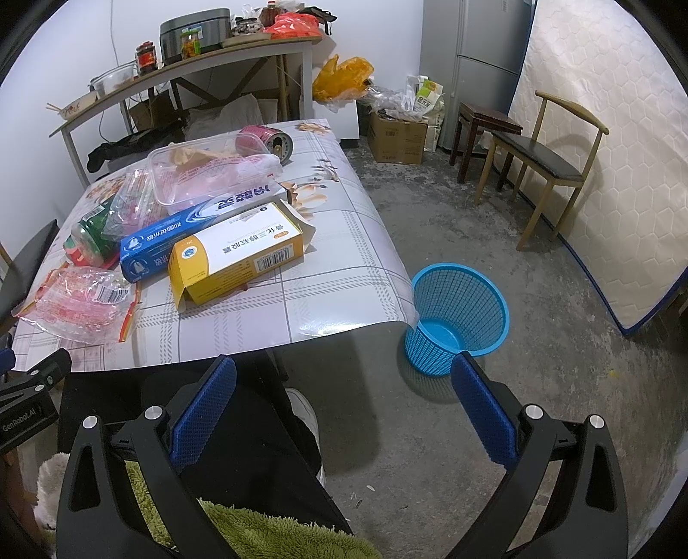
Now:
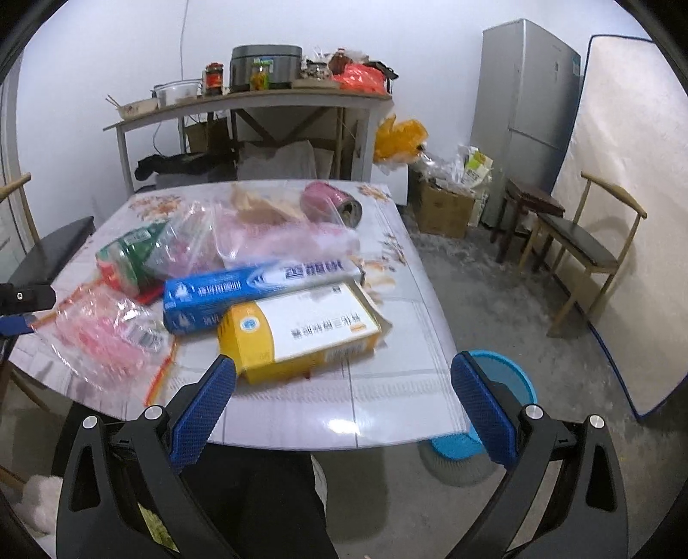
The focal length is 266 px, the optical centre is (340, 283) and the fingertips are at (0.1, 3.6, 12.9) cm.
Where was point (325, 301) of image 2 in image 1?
[253, 219]
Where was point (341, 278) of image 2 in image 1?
[267, 198]
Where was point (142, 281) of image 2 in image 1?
[103, 250]
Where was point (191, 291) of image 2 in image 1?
[141, 240]
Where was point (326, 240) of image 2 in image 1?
[247, 167]
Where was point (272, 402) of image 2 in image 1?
[215, 316]
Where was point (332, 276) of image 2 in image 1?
[258, 198]
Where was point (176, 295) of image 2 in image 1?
[129, 247]
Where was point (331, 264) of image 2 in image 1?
[259, 190]
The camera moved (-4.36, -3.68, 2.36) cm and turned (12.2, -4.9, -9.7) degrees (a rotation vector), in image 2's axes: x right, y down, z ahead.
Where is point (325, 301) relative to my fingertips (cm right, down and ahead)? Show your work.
Same point in image 1: (253, 219)
Lens distortion: too large to triangulate
Estimated depth ≈ 23.9 cm
Right of the camera = (x - centre x) × depth / focal length = (325 - 340) × 23.9 / 266 = -1.3 cm
Down from the camera = (y - centre y) × depth / focal length = (301 - 283) × 23.9 / 266 = 1.6 cm
From the fingertips = (right, down, depth) - fingertips = (-1.3, 1.6, 23.9) - (0.1, 3.6, 12.9) = (-1.4, -2.0, 11.0) cm
Would closing now pinch that exact spot? no
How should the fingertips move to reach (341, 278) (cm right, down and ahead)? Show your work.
Same point in image 1: (267, 198)
Lens distortion: too large to triangulate
Estimated depth ≈ 26.7 cm
Right of the camera = (x - centre x) × depth / focal length = (341 - 340) × 26.7 / 266 = 0.1 cm
Down from the camera = (y - centre y) × depth / focal length = (278 - 283) × 26.7 / 266 = -0.5 cm
From the fingertips = (right, down, depth) - fingertips = (0.1, -0.5, 26.7) - (0.1, 3.6, 12.9) = (0.0, -4.1, 13.8) cm
Would closing now pinch that exact spot? no
